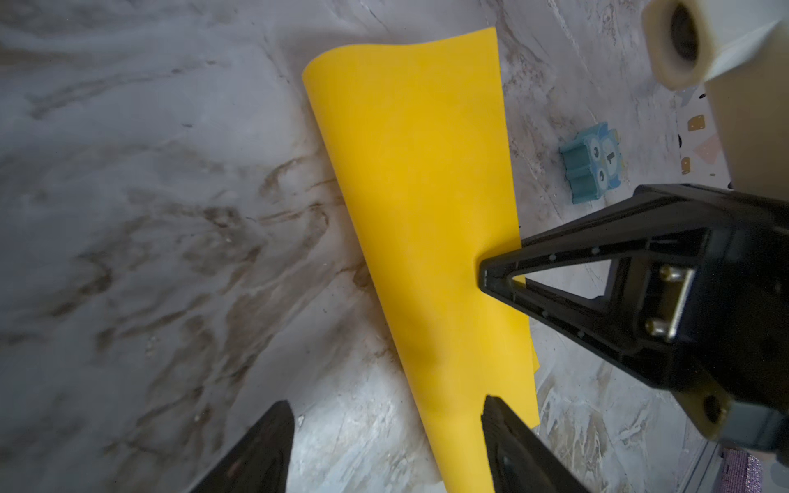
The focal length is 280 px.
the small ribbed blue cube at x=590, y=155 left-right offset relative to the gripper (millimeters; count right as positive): 163
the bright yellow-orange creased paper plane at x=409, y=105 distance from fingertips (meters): 0.111
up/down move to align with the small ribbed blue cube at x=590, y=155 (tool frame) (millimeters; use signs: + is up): 58
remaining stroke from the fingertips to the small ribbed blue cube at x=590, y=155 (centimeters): 16.9
